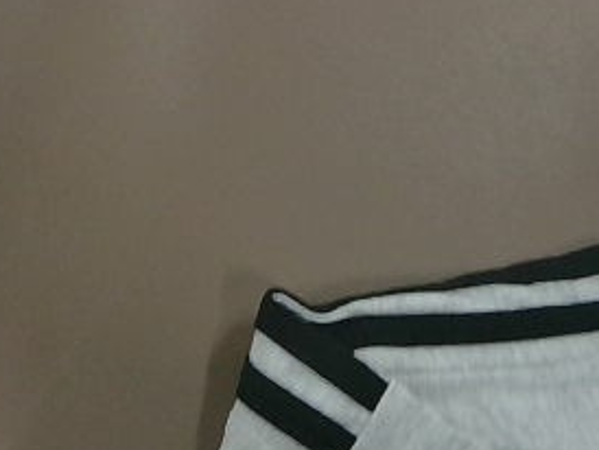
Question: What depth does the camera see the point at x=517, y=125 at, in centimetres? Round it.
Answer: Along the camera's viewing axis, the point at x=517, y=125 is 40 cm out.

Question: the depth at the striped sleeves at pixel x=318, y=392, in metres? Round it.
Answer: The range from the camera to the striped sleeves at pixel x=318, y=392 is 0.34 m.

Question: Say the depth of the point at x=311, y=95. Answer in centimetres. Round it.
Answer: The point at x=311, y=95 lies at roughly 38 cm from the camera.

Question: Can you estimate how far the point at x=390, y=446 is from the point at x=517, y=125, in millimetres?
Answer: Going straight from the point at x=517, y=125 to the point at x=390, y=446 covers 139 mm.

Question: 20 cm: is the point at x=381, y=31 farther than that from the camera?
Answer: Yep.

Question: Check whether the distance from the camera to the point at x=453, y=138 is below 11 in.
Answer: Nope.

